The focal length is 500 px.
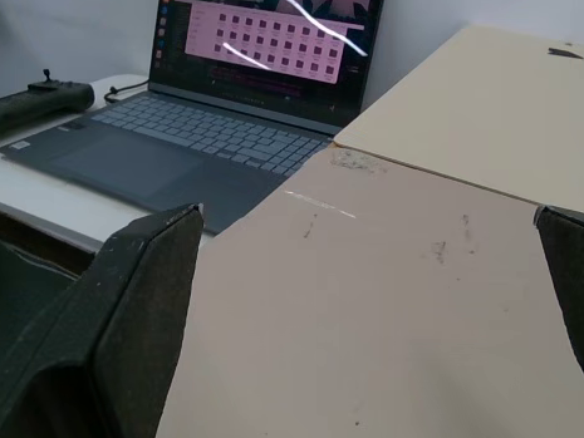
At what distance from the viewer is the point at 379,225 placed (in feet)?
0.75

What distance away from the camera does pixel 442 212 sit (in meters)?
0.24

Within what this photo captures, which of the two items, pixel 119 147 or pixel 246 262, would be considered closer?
pixel 246 262

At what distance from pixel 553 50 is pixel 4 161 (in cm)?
62.4

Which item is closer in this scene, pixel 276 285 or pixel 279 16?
pixel 276 285

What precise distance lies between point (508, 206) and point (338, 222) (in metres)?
0.09

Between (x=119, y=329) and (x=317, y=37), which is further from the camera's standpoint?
(x=317, y=37)

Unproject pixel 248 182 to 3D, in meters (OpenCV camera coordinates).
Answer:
(-0.046, -0.040, 0.538)

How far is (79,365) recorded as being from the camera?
60 millimetres

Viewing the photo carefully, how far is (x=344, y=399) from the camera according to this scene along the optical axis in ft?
0.49

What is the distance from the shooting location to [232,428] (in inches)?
5.36

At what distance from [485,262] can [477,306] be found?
30mm

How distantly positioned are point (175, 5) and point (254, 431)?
2.343 ft

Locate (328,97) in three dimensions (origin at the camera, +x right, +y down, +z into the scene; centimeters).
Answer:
(4.7, -15.8, 63.6)

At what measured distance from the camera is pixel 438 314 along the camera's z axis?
0.18m

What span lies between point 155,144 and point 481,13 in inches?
16.75

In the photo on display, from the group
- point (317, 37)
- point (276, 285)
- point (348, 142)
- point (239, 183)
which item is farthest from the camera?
point (317, 37)

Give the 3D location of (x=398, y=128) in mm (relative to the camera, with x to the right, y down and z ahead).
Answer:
(71, -60, 324)

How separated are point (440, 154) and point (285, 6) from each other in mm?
437

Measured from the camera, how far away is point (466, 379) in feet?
0.51

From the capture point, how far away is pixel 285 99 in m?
0.66

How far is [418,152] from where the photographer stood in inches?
11.67

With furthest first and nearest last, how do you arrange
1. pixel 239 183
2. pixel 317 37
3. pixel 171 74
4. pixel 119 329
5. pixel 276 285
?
1. pixel 171 74
2. pixel 317 37
3. pixel 239 183
4. pixel 276 285
5. pixel 119 329
